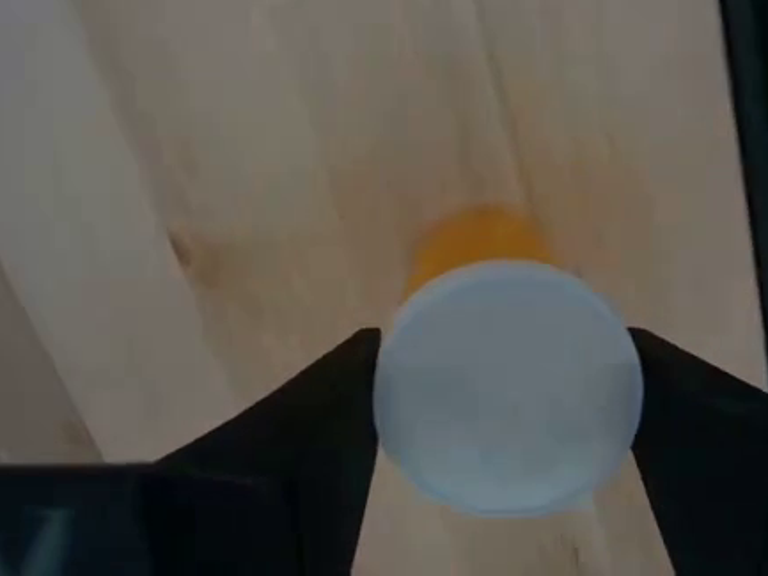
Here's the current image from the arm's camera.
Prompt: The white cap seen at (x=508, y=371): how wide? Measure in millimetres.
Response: 40 mm

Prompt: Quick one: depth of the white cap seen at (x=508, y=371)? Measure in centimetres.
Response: 8.6 cm

